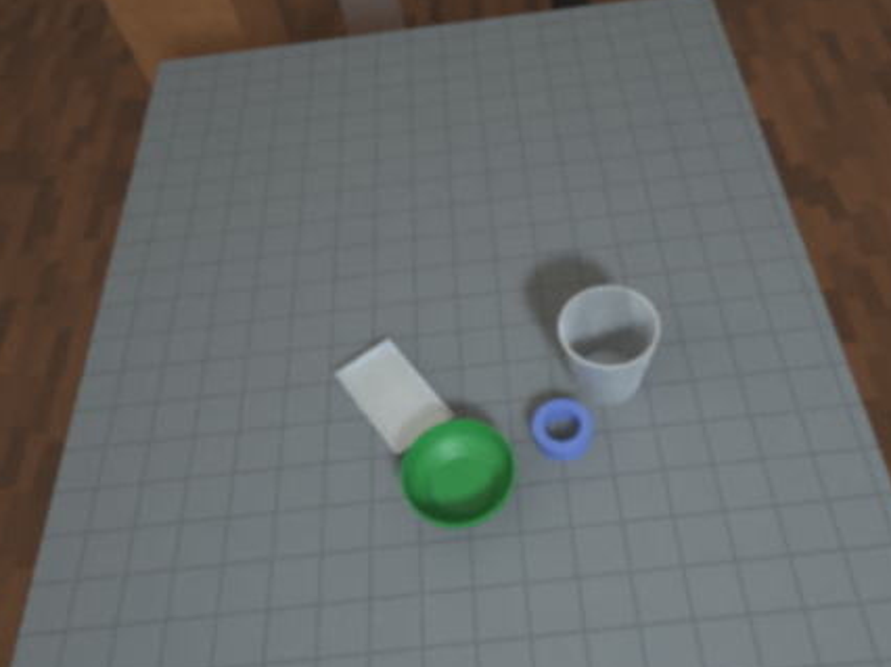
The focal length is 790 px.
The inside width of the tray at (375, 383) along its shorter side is 56 mm.
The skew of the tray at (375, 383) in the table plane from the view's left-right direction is 55°.
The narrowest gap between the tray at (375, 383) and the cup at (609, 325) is 111 mm.
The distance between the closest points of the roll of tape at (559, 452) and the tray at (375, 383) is 72 mm.
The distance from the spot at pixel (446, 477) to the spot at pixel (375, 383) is 121 mm.
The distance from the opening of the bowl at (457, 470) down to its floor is 28 mm.
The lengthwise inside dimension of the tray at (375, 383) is 104 mm.
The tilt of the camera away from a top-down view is 35°.
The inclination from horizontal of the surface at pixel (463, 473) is 0°.
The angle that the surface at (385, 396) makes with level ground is 0°.
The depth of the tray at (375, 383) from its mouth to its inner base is 8 mm.
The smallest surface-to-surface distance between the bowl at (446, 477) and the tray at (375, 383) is 14 mm.
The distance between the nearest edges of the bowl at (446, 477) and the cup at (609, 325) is 82 mm.
